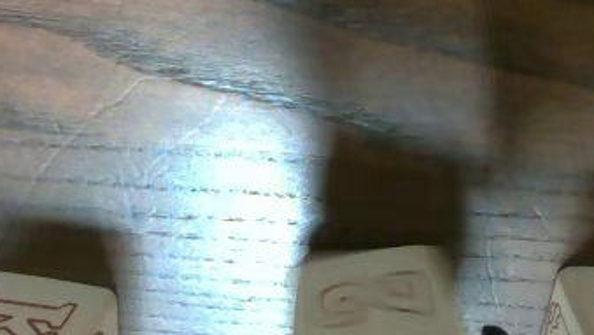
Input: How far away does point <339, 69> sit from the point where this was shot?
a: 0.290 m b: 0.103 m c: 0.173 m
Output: b
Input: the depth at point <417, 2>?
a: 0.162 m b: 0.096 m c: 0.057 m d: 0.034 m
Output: b
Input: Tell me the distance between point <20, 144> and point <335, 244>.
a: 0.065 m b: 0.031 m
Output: a
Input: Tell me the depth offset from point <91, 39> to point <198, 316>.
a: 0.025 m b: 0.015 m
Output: a
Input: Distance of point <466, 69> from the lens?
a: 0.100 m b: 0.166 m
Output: a
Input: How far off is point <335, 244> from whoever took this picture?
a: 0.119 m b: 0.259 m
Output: a
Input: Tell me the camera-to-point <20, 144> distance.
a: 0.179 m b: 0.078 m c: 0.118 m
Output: c
